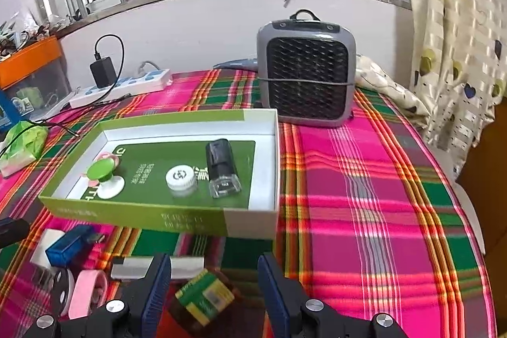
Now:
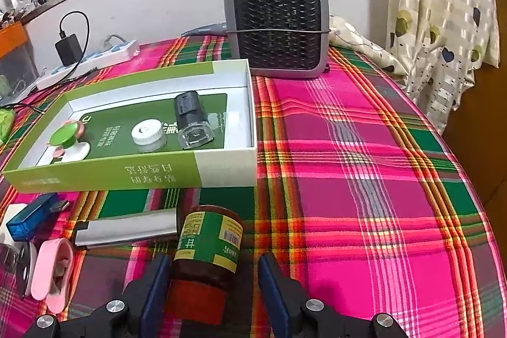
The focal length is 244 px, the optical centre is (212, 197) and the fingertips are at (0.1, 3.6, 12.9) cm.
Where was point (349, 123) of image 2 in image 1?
[366, 178]
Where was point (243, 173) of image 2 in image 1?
[265, 229]
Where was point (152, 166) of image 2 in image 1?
[185, 216]
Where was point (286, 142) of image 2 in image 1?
[306, 197]
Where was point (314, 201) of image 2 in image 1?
[325, 257]
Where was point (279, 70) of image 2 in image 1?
[305, 119]
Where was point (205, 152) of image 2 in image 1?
[233, 211]
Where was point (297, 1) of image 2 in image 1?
[326, 52]
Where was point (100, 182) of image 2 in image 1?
[134, 222]
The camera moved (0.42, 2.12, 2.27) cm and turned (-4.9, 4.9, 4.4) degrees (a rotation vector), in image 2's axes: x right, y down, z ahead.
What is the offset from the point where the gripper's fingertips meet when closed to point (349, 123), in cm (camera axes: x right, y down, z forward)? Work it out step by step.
Match in image 1: (366, 178)
Lens distortion: too large to triangulate
Depth by eye ≈ 19.7 cm
Right of the camera ≈ 13.0 cm
Down from the camera ≈ -7.1 cm
From the fingertips = (right, down, depth) − fingertips = (13.0, -7.1, 19.7) − (0.1, 3.6, 12.9) = (12.9, -10.7, 6.8) cm
Between the fingers? no
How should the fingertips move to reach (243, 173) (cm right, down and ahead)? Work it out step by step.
Match in image 1: (265, 229)
Lens distortion: small
Without the rotation = (265, 229) rotated by (4.9, -4.9, -4.4) degrees = (245, 204)
Shift in y = 204 − 173 = 31 px
Pixels from centre = 204 − 197 = 7 px
Depth = (focal length × move down − pixels from centre × move ahead) ÷ shift = (244 × 2.12 − 7 × 2.27) ÷ 31 = (517.28 − 15.89) ÷ 31 = 501.39 ÷ 31 = 16.2 cm
Right of the camera = (x − centre x) × depth ÷ focal length = (243 − 212) × 16.2 ÷ 244 = 2.1 cm
Down from the camera = (y − centre y) × depth ÷ focal length = (173 − 197) × 16.2 ÷ 244 = -1.6 cm
From the fingertips = (right, down, depth) − fingertips = (2.1, -1.6, 16.2) − (0.1, 3.6, 12.9) = (2.0, -5.2, 3.3) cm
Between the fingers? no
